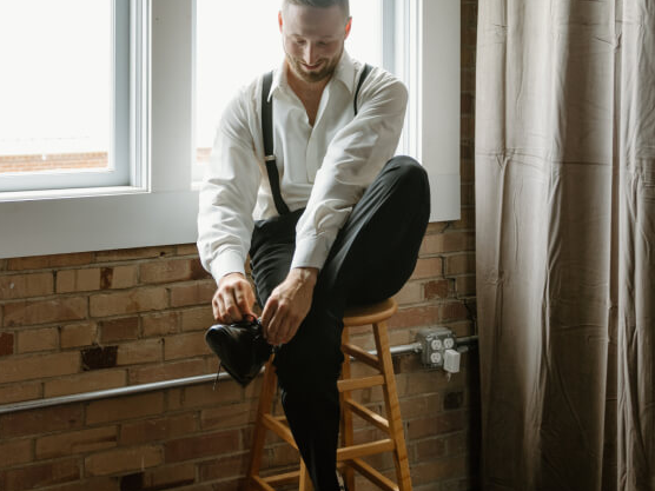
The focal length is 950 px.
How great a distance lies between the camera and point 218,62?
270 cm

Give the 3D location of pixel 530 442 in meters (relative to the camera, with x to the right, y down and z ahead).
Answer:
(0.57, 0.56, 2.69)

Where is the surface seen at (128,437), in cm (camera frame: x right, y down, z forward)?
(-53, 51, 251)

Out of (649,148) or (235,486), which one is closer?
(649,148)

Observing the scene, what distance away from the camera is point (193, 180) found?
2.67m

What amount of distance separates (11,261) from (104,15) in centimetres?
70

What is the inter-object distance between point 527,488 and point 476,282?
0.62 metres

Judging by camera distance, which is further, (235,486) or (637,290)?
(235,486)

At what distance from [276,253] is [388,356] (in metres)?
0.38

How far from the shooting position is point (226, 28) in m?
2.70

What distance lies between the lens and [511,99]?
271 centimetres

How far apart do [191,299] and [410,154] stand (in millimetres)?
828

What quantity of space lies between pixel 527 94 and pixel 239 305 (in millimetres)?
1104

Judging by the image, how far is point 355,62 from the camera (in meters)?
2.39

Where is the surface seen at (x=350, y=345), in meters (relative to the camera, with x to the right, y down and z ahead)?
(0.06, 0.27, 2.55)

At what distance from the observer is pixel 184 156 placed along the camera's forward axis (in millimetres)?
2506

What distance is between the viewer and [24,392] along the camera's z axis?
2.37 metres

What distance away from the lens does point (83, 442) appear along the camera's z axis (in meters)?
2.45

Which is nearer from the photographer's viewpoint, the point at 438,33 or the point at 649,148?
the point at 649,148

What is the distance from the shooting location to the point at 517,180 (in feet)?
8.83

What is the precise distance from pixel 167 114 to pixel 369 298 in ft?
2.41
